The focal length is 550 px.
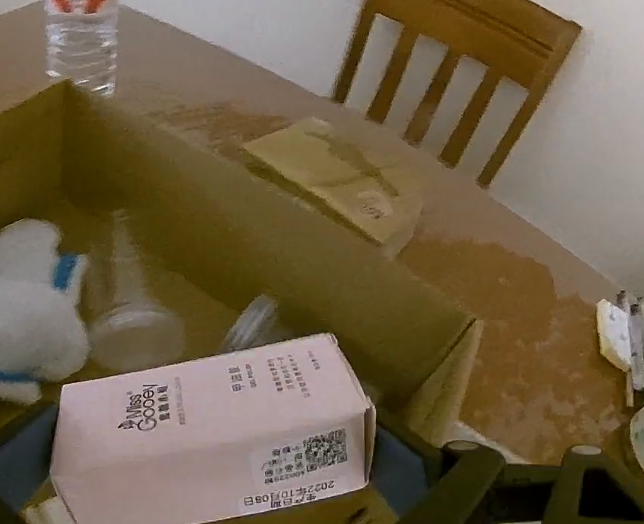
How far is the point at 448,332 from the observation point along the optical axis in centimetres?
29.4

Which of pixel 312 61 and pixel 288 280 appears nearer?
pixel 288 280

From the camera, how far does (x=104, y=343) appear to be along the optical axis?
0.28 m

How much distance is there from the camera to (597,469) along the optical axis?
82 mm

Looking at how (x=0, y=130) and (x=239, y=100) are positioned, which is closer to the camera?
(x=0, y=130)

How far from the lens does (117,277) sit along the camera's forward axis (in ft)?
0.98

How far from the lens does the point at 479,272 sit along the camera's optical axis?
0.49 m

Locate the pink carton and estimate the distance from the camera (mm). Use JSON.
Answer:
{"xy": [212, 433], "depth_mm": 117}

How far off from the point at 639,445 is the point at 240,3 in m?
1.08

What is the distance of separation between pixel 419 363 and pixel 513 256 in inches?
10.24

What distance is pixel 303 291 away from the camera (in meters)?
0.32

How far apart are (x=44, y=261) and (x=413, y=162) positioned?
39.1cm

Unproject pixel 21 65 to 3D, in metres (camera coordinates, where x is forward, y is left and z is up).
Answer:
(0.490, 0.297, 0.207)

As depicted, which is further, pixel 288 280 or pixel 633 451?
pixel 633 451

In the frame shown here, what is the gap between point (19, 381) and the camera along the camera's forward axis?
0.823 ft

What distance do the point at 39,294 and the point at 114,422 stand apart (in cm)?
16.3

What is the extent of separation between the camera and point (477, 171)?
1072mm

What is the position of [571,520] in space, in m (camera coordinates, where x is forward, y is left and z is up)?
(0.067, -0.037, -0.035)
